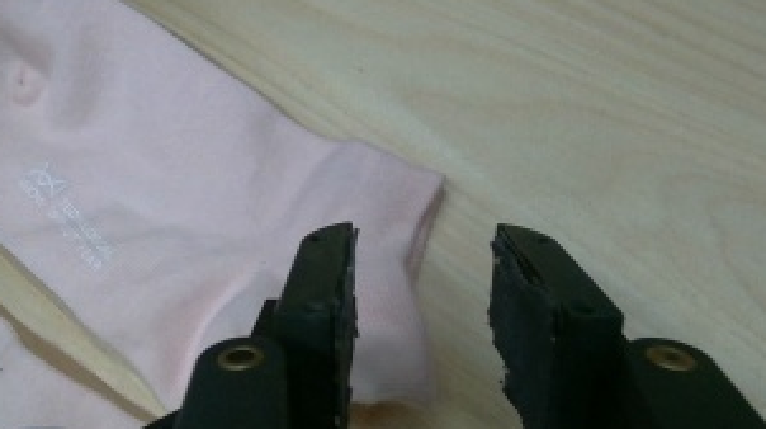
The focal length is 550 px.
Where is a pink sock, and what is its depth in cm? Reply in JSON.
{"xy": [138, 176], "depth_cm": 16.1}
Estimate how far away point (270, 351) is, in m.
0.071
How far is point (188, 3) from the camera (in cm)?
18.4
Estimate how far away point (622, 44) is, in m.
0.159
